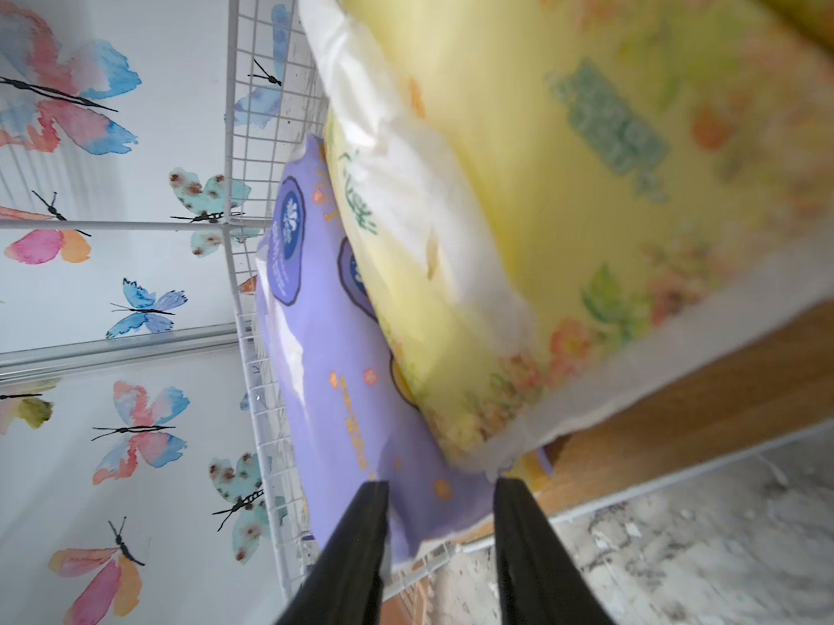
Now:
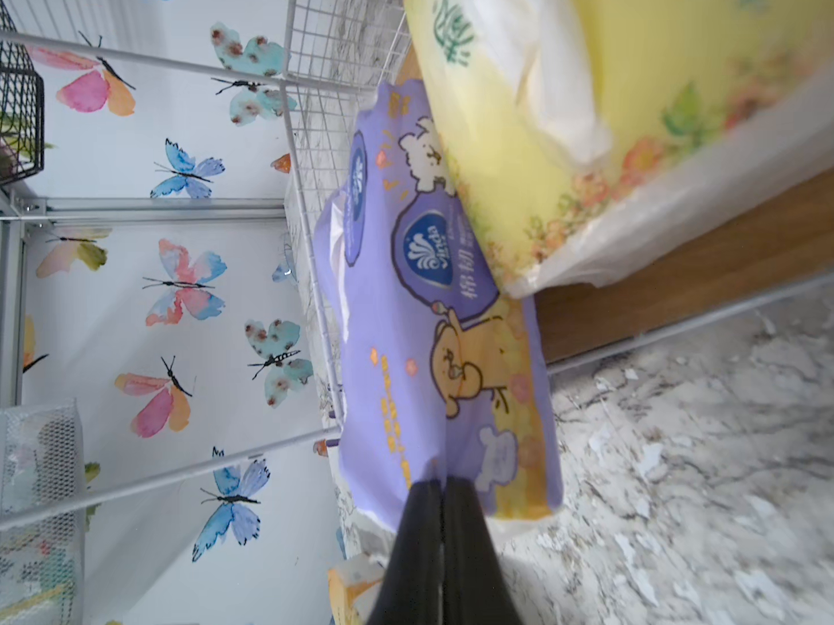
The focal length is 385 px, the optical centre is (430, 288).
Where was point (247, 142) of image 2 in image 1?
[209, 272]
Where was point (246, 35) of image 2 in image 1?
[205, 175]
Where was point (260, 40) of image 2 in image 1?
[219, 178]
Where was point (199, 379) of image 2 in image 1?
[154, 541]
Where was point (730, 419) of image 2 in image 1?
[765, 595]
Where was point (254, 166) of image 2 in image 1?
[218, 294]
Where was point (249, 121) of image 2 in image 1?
[211, 251]
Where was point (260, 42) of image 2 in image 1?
[219, 180]
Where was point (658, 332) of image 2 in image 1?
[652, 483]
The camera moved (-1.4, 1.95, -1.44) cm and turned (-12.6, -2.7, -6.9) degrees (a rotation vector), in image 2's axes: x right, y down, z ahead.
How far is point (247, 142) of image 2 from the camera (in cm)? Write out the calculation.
Same point in image 1: (209, 272)
Lens distortion: small, but non-square pixels can throw off triangulation
Depth by eye ≈ 59.7 cm
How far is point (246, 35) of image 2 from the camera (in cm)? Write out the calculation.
Same point in image 1: (205, 175)
Lens distortion: small, but non-square pixels can throw off triangulation
Depth by eye ≈ 45.7 cm
